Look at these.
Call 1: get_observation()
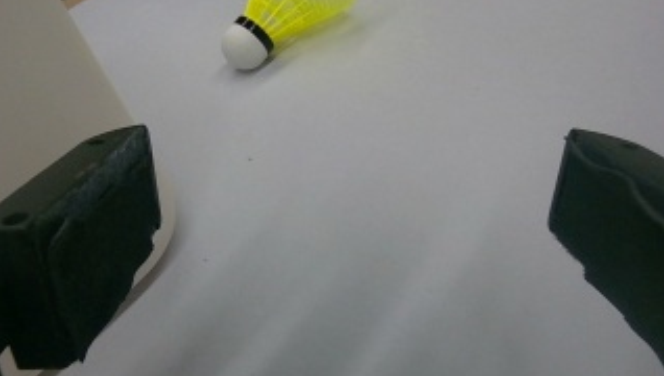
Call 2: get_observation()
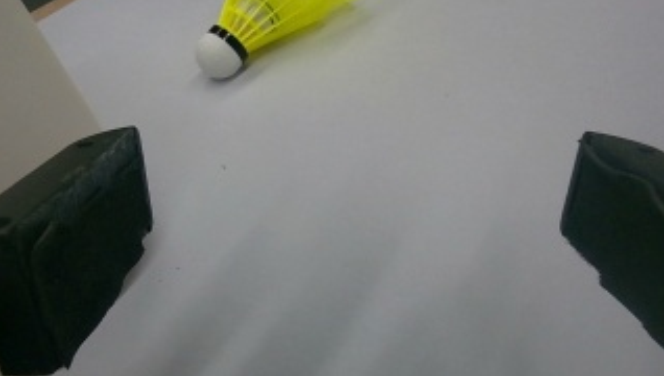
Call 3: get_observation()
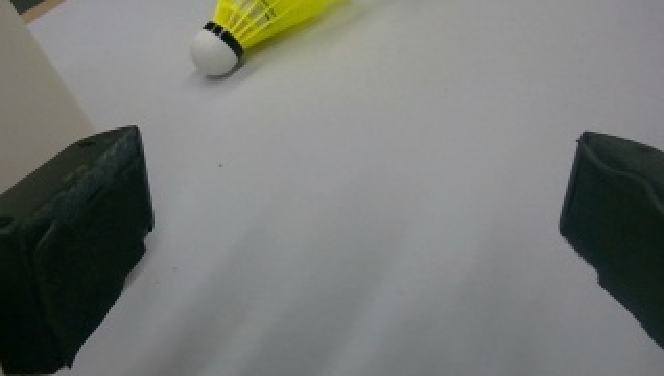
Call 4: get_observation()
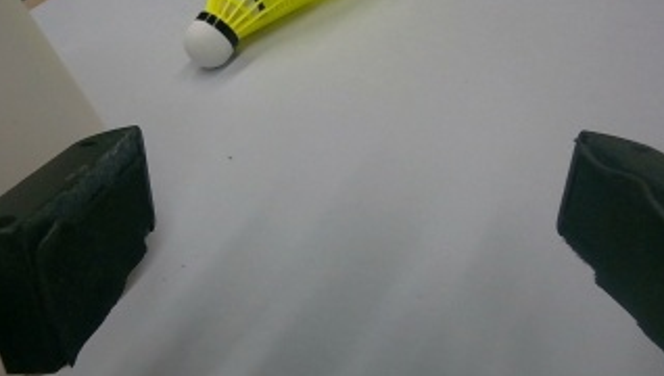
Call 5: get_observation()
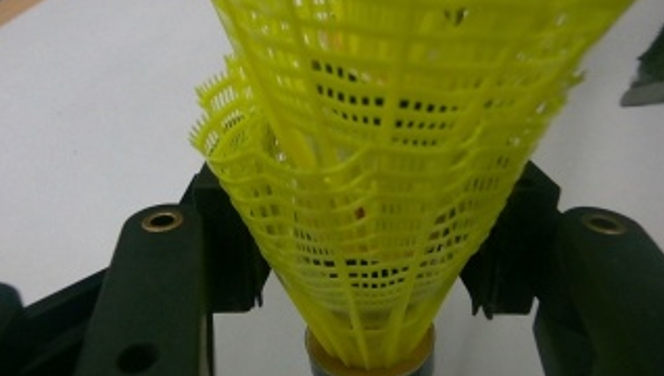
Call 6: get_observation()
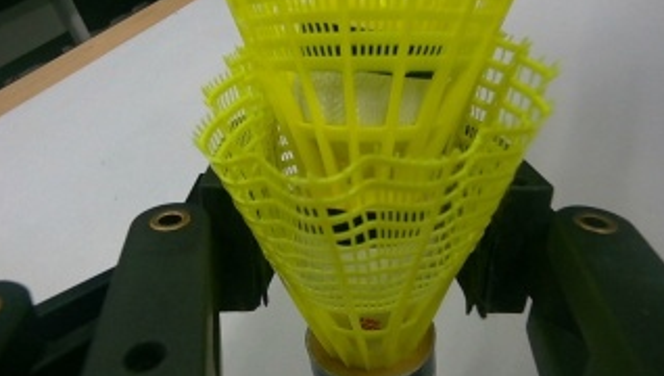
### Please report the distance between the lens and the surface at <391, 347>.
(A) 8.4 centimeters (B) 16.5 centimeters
(A)

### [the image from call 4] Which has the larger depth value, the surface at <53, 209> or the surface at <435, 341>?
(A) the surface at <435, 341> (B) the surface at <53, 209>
(A)

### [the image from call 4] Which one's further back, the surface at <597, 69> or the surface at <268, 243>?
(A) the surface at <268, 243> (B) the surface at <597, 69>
(B)

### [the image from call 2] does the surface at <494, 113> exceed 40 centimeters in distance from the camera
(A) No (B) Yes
(A)

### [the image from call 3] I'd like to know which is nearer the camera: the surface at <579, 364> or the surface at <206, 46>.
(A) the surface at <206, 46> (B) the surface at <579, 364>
(B)

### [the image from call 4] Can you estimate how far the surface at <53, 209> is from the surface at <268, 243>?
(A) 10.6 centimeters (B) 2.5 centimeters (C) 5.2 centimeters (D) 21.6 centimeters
(A)

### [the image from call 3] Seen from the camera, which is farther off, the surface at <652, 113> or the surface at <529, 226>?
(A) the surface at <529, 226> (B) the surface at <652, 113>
(B)

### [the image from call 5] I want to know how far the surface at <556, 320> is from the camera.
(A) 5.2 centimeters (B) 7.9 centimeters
(B)

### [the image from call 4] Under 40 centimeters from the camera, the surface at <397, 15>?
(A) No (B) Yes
(B)

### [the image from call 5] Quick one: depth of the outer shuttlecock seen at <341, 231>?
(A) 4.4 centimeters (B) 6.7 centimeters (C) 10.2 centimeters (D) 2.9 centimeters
(B)

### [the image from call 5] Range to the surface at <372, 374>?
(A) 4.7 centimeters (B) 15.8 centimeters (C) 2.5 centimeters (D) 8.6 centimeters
(D)

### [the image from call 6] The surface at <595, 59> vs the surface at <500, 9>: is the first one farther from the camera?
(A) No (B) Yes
(B)

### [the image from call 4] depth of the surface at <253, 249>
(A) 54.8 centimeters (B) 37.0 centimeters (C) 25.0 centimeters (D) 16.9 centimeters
(D)

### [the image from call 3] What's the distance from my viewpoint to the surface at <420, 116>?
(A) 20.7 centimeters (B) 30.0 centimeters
(A)

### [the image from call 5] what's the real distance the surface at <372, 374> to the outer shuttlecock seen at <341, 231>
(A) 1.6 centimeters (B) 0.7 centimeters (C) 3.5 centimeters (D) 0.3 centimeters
(C)

